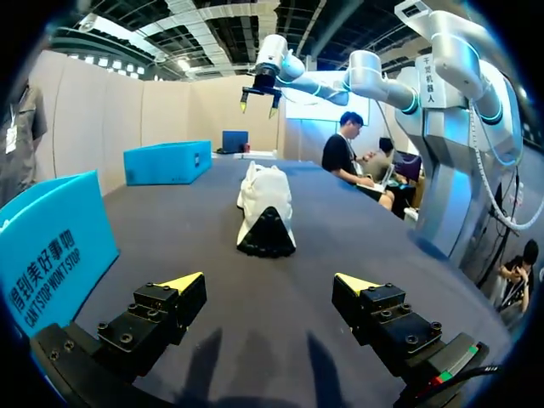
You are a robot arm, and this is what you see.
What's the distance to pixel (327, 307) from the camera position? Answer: 18 centimetres
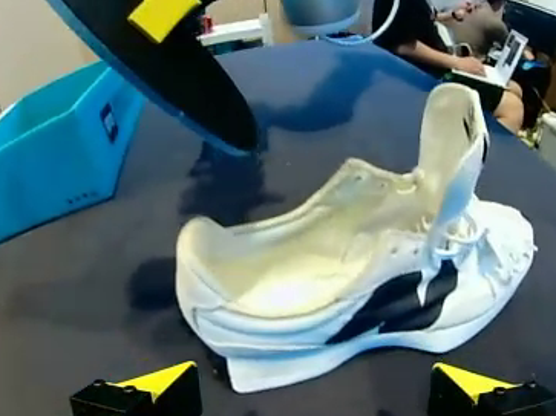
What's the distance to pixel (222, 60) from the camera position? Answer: 86 centimetres
